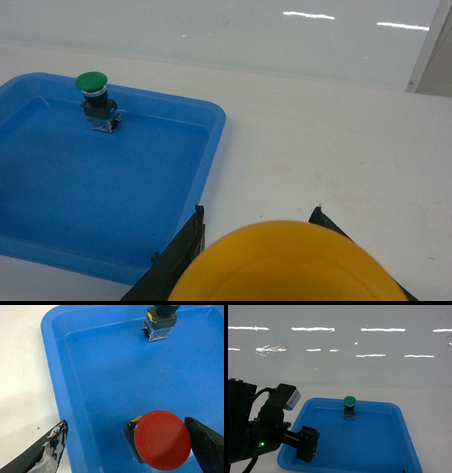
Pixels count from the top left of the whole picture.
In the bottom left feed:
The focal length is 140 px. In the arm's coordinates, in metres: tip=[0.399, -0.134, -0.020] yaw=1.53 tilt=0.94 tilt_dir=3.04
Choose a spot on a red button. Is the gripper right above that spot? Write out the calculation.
Red button: at (163, 439)
Spot straight below the gripper: (119, 435)
Offset right in the image ≈ 0.020 m
Offset up in the image ≈ -0.011 m
Image right, in the arm's axes = (cos(yaw), sin(yaw)) = (cos(1.53), sin(1.53)) = (0.041, 0.999)
Image up, in the arm's axes = (-sin(yaw), cos(yaw)) = (-0.999, 0.041)
Move = offset right × image right + offset up × image up = 0.020 × (0.041, 0.999) + (-0.011) × (-0.999, 0.041) = (0.012, 0.020) m
Target = tip + move = (0.399, -0.134) + (0.012, 0.020) = (0.411, -0.114) m
Length of the move = √(0.012² + 0.020²) = 0.023 m
Lined up (within 0.02 m)? 0.023 ≥ 0.02, so no
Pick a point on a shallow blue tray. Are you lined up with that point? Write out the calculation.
Shallow blue tray: at (105, 375)
Spot straight below the gripper: (119, 435)
Offset right in the image ≈ -0.017 m
Offset up in the image ≈ 0.077 m
Image right, in the arm's axes = (cos(yaw), sin(yaw)) = (cos(1.53), sin(1.53)) = (0.041, 0.999)
Image up, in the arm's axes = (-sin(yaw), cos(yaw)) = (-0.999, 0.041)
Move = offset right × image right + offset up × image up = -0.017 × (0.041, 0.999) + 0.077 × (-0.999, 0.041) = (-0.078, -0.014) m
Target = tip + move = (0.399, -0.134) + (-0.078, -0.014) = (0.321, -0.148) m
Length of the move = √((-0.078)² + (-0.014)²) = 0.079 m
Lined up (within 0.02 m)? 0.079 ≥ 0.02, so no
